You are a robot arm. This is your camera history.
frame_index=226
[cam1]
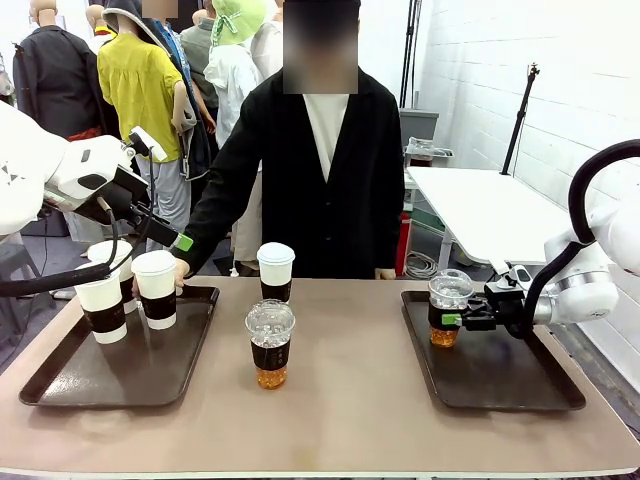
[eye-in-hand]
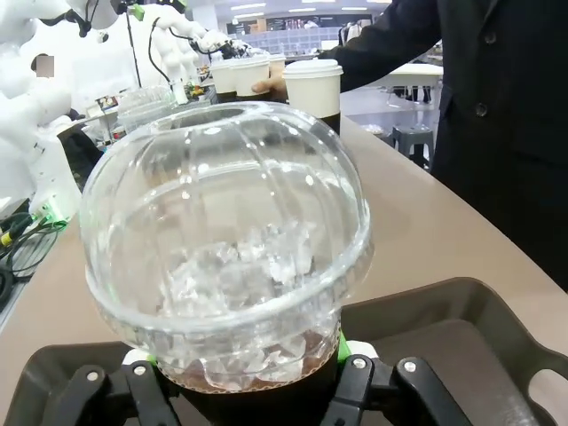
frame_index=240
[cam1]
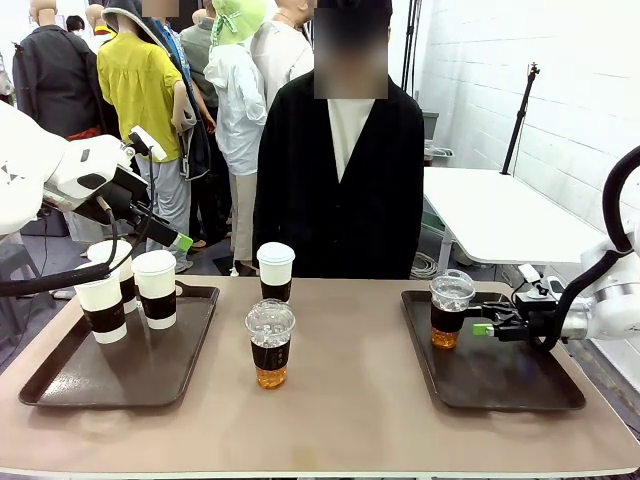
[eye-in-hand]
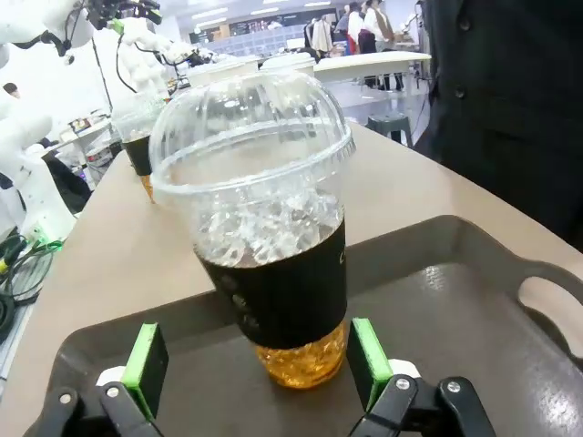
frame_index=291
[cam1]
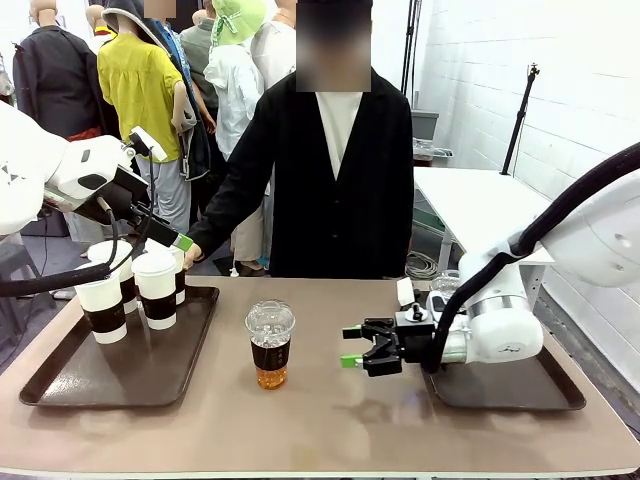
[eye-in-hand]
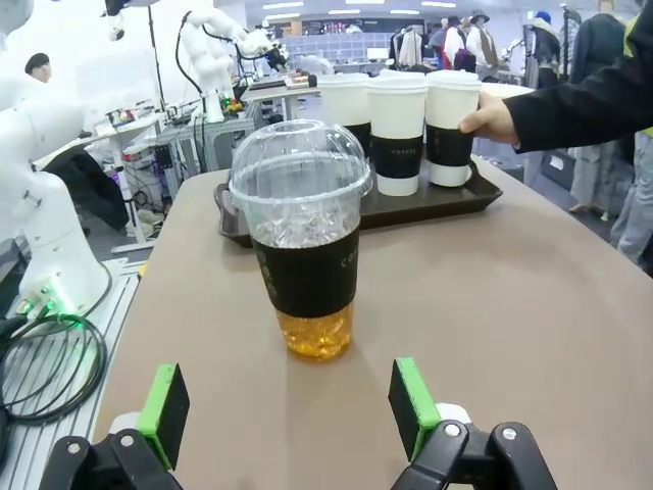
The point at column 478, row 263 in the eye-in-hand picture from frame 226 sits 10.9 inches from the camera.
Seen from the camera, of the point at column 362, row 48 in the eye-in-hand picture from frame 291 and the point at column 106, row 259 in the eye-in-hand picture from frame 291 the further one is the point at column 362, row 48 in the eye-in-hand picture from frame 291.
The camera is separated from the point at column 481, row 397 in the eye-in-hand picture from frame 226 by 6.4 inches.
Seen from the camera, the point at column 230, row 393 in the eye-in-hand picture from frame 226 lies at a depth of 3.2 inches.
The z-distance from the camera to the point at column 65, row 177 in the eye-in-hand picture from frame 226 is 29.6 inches.
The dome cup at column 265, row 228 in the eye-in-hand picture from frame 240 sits 5.0 inches from the camera.
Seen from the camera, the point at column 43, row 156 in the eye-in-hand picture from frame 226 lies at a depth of 26.5 inches.
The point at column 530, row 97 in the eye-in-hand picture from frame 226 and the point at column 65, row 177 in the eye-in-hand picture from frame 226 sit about 40.5 inches from each other.
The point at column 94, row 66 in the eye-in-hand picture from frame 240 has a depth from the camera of 82.2 inches.
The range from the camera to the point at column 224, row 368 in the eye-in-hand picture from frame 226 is 3.1 inches.
